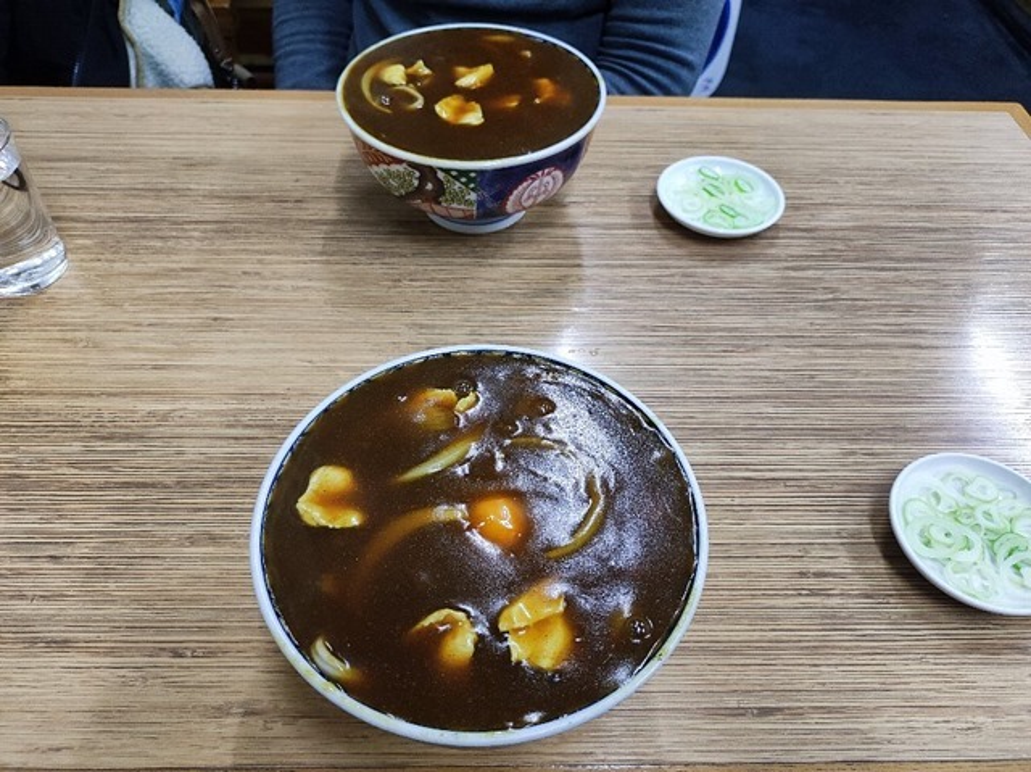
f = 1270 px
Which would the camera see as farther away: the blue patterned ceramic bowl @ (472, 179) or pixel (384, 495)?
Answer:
the blue patterned ceramic bowl @ (472, 179)
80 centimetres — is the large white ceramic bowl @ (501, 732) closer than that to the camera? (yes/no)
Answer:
yes
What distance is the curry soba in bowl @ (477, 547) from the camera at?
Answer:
approximately 59.3 centimetres
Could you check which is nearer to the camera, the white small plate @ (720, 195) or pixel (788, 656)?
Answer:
pixel (788, 656)
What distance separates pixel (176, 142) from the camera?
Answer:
approximately 94.3 centimetres
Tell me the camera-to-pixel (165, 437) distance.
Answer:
approximately 73.3 centimetres
